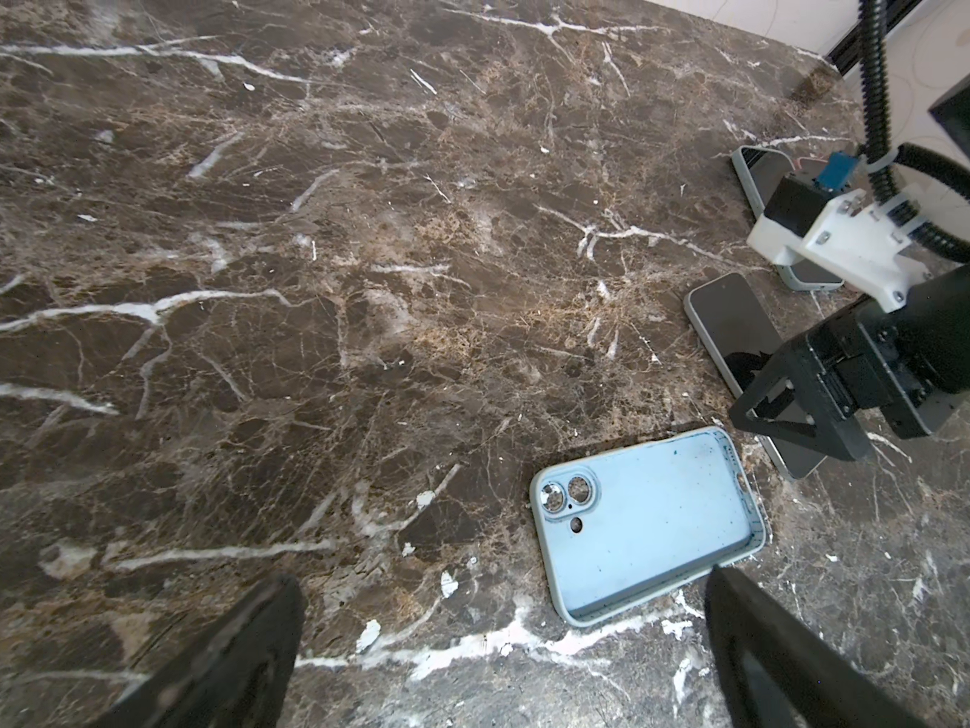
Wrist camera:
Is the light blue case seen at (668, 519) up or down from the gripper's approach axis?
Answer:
down
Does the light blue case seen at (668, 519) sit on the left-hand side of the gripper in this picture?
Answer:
no
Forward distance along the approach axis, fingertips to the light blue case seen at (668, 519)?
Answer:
11.8 centimeters
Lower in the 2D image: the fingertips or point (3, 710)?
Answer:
point (3, 710)
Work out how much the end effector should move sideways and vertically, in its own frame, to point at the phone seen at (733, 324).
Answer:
18.7 centimeters to the right, 3.2 centimeters down
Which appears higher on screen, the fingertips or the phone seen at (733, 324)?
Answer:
the phone seen at (733, 324)
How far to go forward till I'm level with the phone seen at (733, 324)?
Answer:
24.0 centimeters
